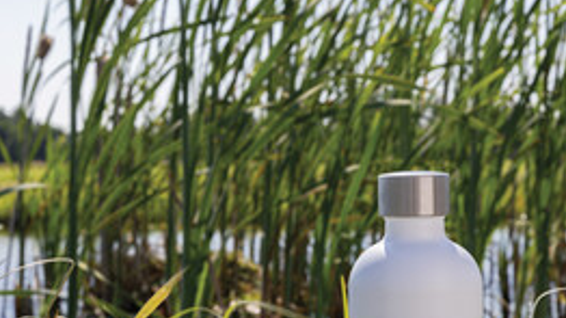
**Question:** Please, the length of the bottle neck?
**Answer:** 4.1 centimetres

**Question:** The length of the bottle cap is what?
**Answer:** 4.8 centimetres

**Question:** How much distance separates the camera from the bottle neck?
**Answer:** 101.1 centimetres

